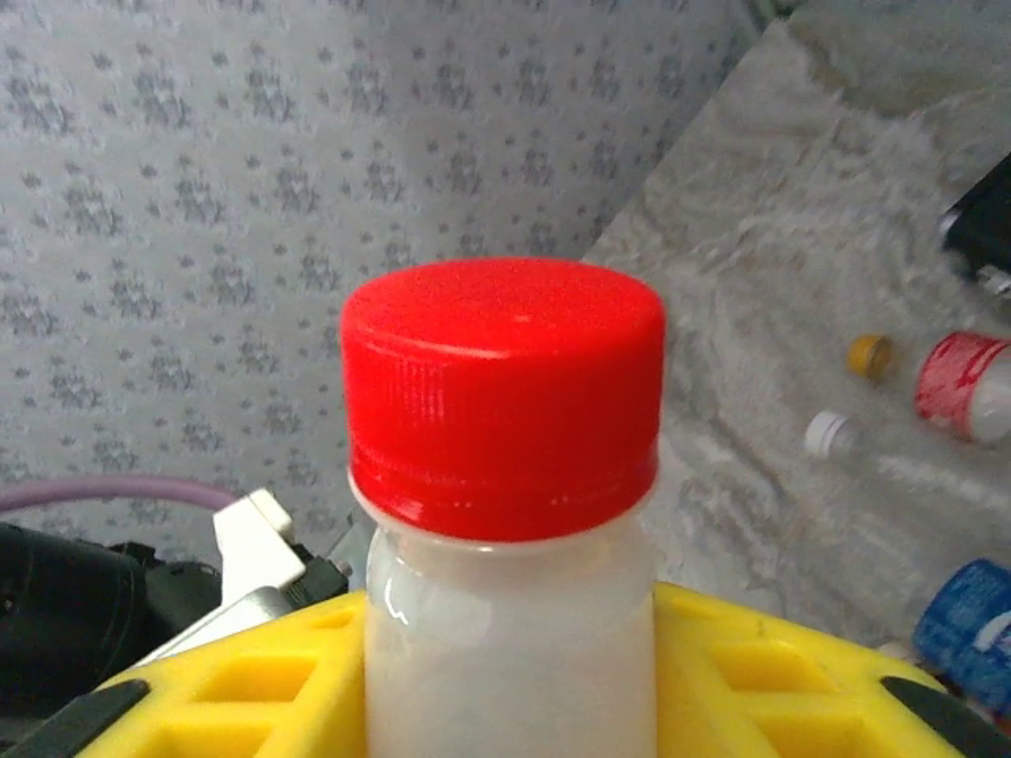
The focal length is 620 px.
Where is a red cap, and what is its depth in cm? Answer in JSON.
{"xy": [503, 378], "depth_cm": 4.9}
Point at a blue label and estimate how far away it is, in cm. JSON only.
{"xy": [964, 632], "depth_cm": 30.2}
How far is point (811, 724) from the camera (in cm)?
5.8
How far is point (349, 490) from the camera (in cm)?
81.4
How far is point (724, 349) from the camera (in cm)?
53.8
